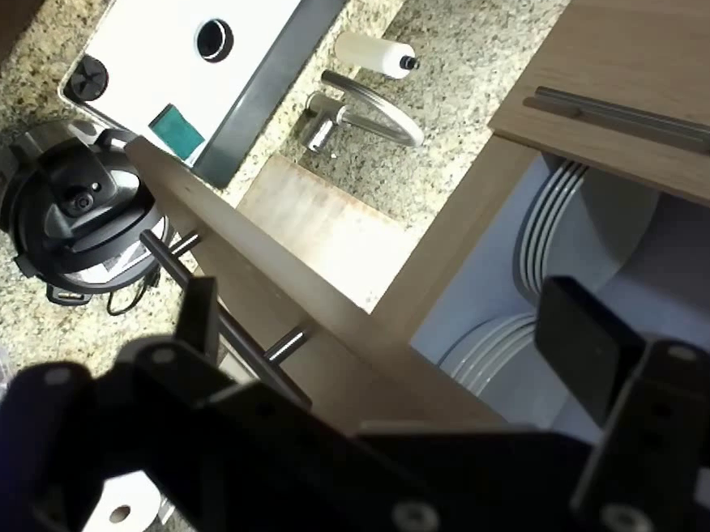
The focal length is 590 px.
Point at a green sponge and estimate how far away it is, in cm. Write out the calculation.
Pixel: (176, 134)
Endpoints: (159, 114), (194, 150)
Apparent size = sqrt((194 - 159)^2 + (150 - 114)^2) = 50 px
Actual size: about 10.9 cm
Depth = focal length * actual size / apparent size = 590 * 10.9 / 50 = 128.6 cm
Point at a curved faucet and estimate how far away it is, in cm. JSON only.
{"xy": [373, 97], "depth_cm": 91.6}
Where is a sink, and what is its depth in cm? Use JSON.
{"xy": [268, 82], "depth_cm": 126.6}
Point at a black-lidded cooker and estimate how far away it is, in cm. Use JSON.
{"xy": [74, 228], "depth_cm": 81.0}
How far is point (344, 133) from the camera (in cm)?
122.4
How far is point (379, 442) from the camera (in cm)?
9.4
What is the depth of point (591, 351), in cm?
13.6
